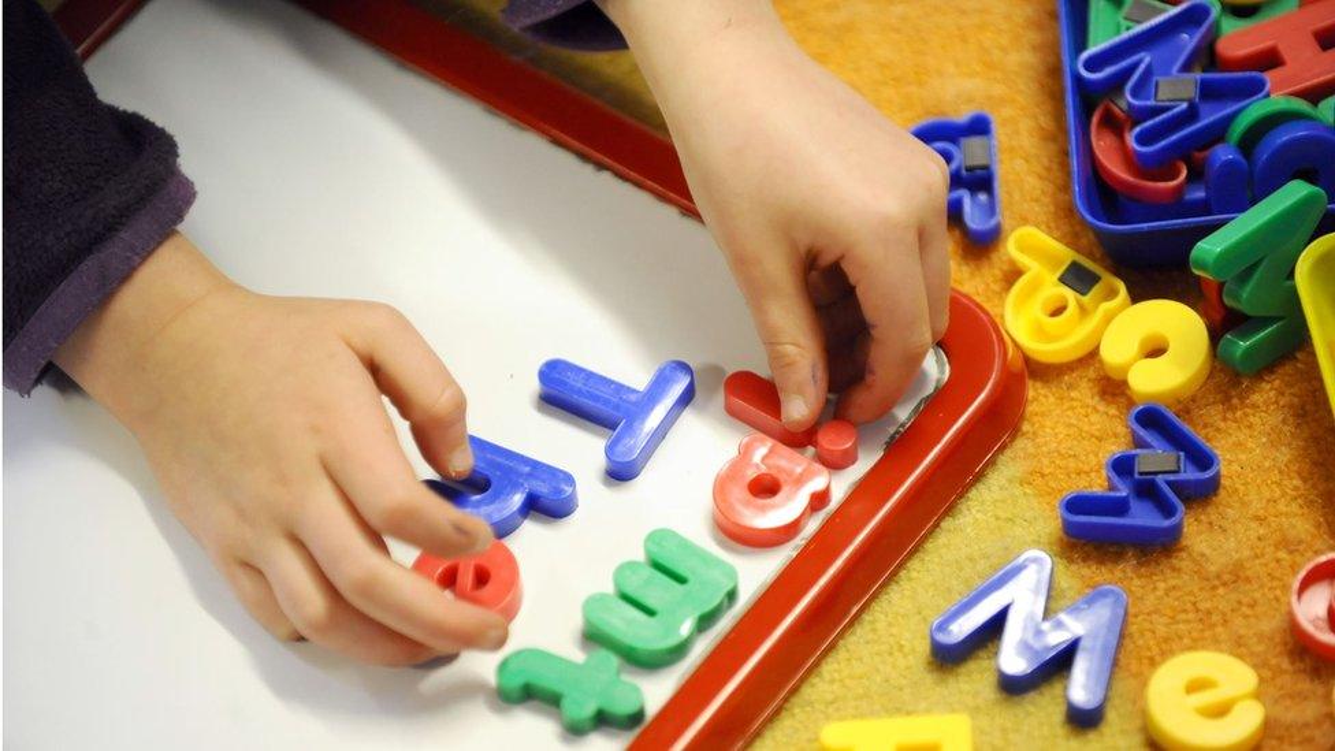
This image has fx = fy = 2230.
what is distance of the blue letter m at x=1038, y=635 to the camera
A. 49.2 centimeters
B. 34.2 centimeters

A. 49.2 centimeters

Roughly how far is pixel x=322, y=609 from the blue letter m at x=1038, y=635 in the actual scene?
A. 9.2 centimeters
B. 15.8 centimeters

B. 15.8 centimeters

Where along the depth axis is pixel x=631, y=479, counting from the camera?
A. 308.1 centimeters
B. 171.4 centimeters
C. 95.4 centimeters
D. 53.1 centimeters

D. 53.1 centimeters

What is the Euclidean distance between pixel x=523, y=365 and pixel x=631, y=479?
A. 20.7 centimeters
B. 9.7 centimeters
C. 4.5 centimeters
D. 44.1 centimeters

C. 4.5 centimeters

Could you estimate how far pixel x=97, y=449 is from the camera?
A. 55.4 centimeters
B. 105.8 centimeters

A. 55.4 centimeters

